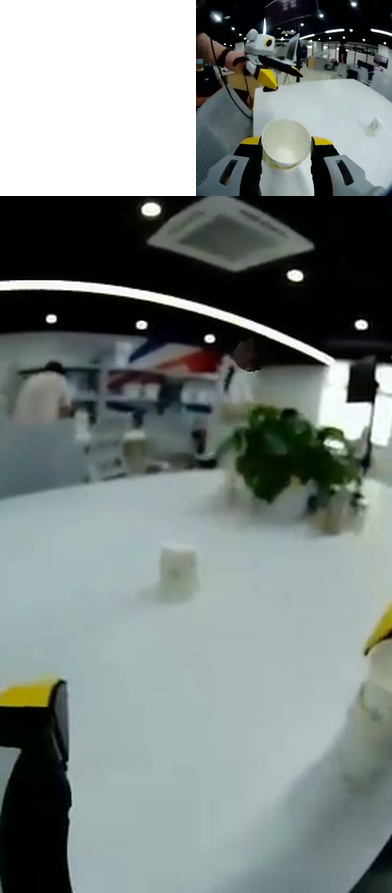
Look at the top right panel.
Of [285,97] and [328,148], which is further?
[285,97]

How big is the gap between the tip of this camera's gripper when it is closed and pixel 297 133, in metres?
0.021

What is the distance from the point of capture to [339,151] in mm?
197

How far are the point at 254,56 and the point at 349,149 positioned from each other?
0.393m

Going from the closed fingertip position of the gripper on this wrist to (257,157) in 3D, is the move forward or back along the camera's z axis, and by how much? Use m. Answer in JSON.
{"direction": "back", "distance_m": 0.069}

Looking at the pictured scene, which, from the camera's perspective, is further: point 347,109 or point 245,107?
point 347,109

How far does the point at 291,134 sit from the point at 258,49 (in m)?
0.218

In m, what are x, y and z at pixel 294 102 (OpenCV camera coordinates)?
(0.003, 0.023, 0.432)

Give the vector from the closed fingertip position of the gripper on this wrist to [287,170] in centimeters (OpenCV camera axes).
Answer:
(-0.8, 12.1, 2.8)

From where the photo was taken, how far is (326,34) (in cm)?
424.4

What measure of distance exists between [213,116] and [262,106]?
0.806 feet

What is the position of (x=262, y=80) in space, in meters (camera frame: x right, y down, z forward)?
(-0.060, -0.033, 0.155)

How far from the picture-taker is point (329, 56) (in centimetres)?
492.1

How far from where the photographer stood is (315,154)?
68 mm

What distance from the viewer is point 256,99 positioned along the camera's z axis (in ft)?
1.492

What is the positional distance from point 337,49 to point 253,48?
20.589ft

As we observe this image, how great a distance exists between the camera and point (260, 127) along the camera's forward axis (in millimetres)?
279

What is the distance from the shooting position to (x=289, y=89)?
1.880ft

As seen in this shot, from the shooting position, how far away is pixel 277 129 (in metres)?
0.108

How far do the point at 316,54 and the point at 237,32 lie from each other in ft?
16.241

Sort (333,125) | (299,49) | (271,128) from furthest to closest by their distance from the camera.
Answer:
(299,49) > (333,125) > (271,128)

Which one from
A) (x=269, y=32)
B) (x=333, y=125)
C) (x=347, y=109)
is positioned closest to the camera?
(x=333, y=125)

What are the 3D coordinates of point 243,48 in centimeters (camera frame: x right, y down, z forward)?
(-363.2, -369.2, 480.6)

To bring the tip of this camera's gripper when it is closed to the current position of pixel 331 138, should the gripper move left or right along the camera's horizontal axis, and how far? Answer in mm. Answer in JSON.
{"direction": "right", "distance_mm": 129}

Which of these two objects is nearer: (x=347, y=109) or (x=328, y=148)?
(x=328, y=148)

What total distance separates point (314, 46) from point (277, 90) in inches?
236.14

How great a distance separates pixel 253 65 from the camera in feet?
0.519
